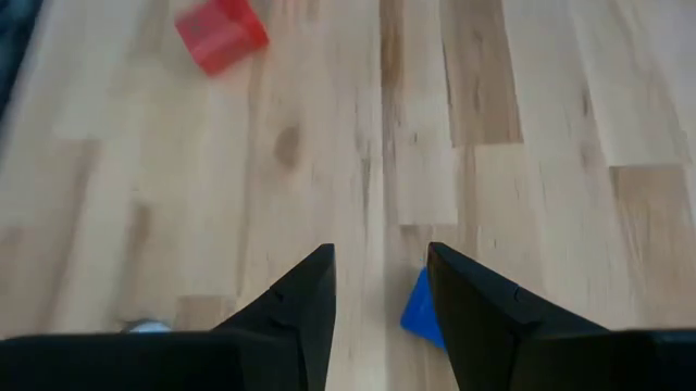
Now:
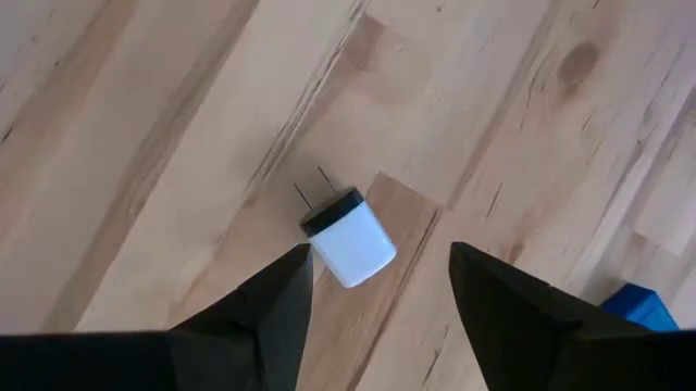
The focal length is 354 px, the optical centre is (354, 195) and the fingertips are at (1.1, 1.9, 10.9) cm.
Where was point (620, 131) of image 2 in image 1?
[343, 162]
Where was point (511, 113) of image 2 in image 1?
[256, 196]
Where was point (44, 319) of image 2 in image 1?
out of view
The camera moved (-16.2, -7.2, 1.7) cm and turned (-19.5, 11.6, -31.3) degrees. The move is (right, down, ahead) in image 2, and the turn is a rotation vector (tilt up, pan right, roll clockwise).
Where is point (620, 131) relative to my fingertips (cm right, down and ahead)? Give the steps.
In image 1: (343, 162)
Lens distortion: small
With the camera's turn undone = (343, 162) rotated by (19.5, -11.6, 31.3) degrees = (325, 13)
Parallax in x = 325 - 620 = -295 px
Pixels from centre = 325 - 354 = -29 px
Depth = (focal length * move right - pixels from centre * move ahead) / parallax = (354 * (-16.2) - (-29) * 1.7) / (-295) = (-5734.8 - (-49.3)) / (-295) = -5685.5 / (-295) = 19.3 cm
Right of the camera: about 14.7 cm
Down from the camera: about -3.5 cm
From the fingertips = (right, down, depth) - fingertips = (14.7, -3.5, 19.3) - (1.1, 1.9, 10.9) = (13.6, -5.4, 8.4) cm
Is that point where the fingertips would close? no
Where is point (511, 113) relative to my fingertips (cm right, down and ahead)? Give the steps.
In image 1: (256, 196)
Lens distortion: small
With the camera's turn undone = (256, 196) rotated by (19.5, -11.6, 31.3) degrees = (216, -12)
Parallax in x = 216 - 511 = -295 px
Pixels from centre = 216 - 354 = -138 px
Depth = (focal length * move right - pixels from centre * move ahead) / parallax = (354 * (-16.2) - (-138) * 1.7) / (-295) = (-5734.8 - (-234.6)) / (-295) = -5500.2 / (-295) = 18.6 cm
Right of the camera = (x - centre x) * depth / focal length = (511 - 354) * 18.6 / 354 = 8.2 cm
Down from the camera = (y - centre y) * depth / focal length = (113 - 195) * 18.6 / 354 = -4.3 cm
From the fingertips = (right, down, depth) - fingertips = (8.2, -4.3, 18.6) - (1.1, 1.9, 10.9) = (7.1, -6.2, 7.7) cm
Is that point where the fingertips would close? no
